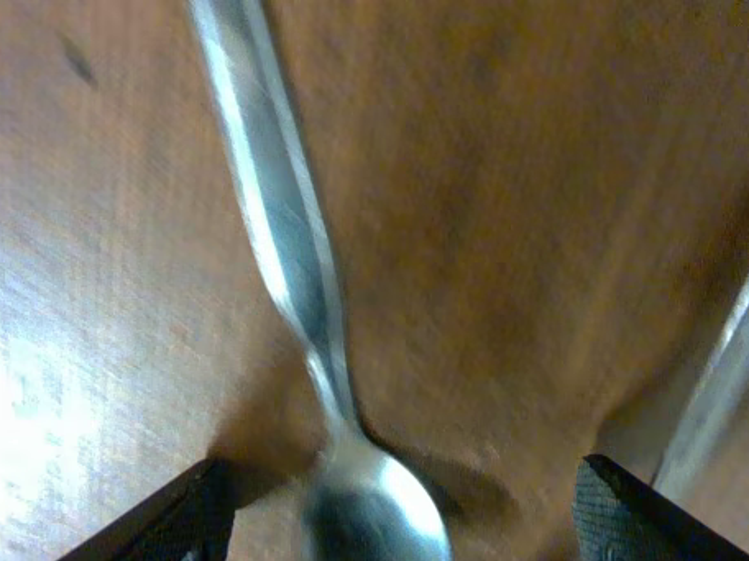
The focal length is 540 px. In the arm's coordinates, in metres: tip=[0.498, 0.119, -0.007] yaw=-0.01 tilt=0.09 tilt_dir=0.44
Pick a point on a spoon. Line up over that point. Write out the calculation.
Spoon: pixel (375, 543)
Where the gripper would land: (400, 473)
Gap right in the image ≈ -0.005 m
Gap up in the image ≈ -0.017 m
Image right, in the arm's axes = (cos(yaw), sin(yaw)) = (cos(-0.01), sin(-0.01)) = (1.000, -0.010)
Image up, in the arm's axes = (-sin(yaw), cos(yaw)) = (0.010, 1.000)
Move = gap right × image right + gap up × image up = -0.005 × (1.000, -0.010) + (-0.017) × (0.010, 1.000) = (-0.005, -0.017) m
Target = tip + move = (0.498, 0.119) + (-0.005, -0.017) = (0.493, 0.102) m
Distance to move = √((-0.005)² + (-0.017)²) = 0.018 m
Already lined up (within 0.02 m)? 0.018 < 0.02, so yes
